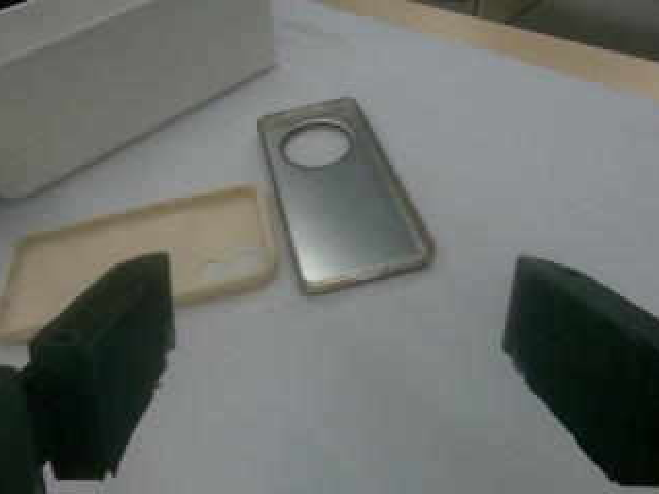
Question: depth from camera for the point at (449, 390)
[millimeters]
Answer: 205

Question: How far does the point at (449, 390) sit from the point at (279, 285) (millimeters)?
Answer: 104

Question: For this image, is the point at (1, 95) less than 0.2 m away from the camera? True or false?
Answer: False.

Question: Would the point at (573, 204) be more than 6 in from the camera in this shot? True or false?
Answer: True.

